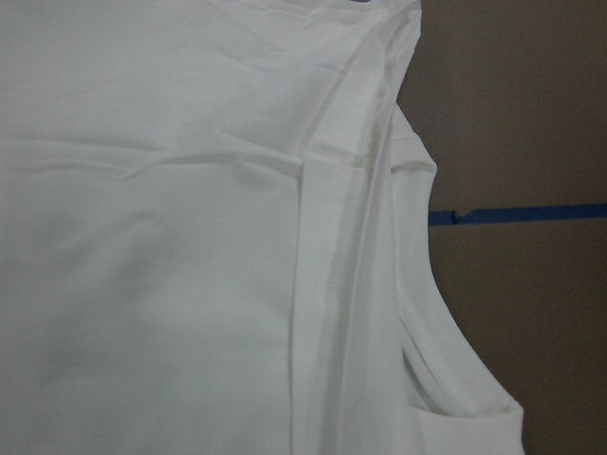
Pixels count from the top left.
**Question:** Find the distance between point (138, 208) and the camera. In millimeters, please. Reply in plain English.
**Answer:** 257 mm or so.

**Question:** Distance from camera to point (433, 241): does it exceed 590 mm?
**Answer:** No

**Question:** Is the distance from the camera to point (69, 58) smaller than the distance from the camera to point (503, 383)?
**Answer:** No

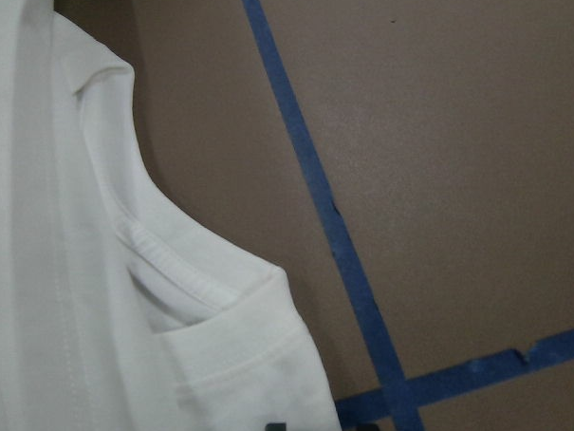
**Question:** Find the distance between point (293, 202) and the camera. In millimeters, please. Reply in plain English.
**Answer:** 201 mm or so.

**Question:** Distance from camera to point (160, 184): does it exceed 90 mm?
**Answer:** Yes

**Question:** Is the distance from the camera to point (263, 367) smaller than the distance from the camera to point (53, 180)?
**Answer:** Yes

